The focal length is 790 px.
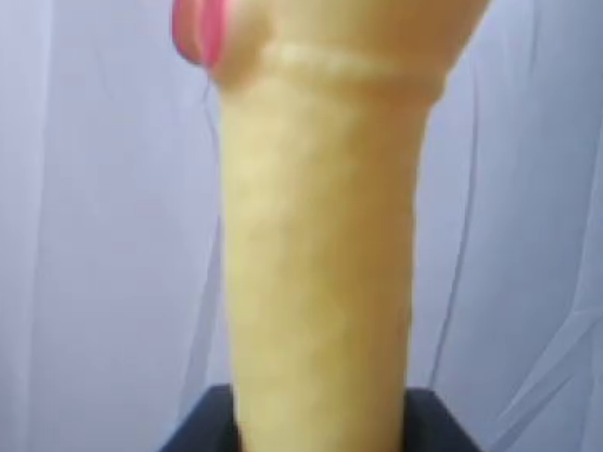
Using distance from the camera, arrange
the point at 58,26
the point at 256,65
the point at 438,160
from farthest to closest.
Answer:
the point at 438,160, the point at 58,26, the point at 256,65

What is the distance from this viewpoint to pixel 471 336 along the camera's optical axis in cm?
56.7

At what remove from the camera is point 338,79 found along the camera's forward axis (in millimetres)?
90

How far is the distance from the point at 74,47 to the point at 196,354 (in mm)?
216

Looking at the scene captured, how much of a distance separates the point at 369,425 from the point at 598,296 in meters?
0.523

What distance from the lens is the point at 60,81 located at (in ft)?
1.654

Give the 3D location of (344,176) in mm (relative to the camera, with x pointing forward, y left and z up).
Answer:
(92, -5, 6)

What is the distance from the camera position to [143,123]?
512mm

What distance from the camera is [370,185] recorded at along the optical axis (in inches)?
3.66

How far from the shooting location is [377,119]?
9.2 centimetres

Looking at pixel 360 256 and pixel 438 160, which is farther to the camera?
pixel 438 160

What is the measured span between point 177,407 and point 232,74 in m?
0.491

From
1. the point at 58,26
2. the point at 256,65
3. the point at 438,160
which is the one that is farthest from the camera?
the point at 438,160

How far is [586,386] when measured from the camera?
58.6cm

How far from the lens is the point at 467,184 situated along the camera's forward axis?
546 millimetres

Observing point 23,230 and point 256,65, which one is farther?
point 23,230

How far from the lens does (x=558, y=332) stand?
576 millimetres

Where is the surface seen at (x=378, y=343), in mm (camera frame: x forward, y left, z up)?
(96, -9, -14)

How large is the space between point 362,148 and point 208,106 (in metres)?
0.431

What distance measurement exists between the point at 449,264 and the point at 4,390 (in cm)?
32.3

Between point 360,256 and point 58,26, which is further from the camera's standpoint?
point 58,26

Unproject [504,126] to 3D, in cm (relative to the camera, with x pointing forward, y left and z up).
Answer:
(54.3, -13.9, 6.8)

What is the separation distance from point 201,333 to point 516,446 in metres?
0.251
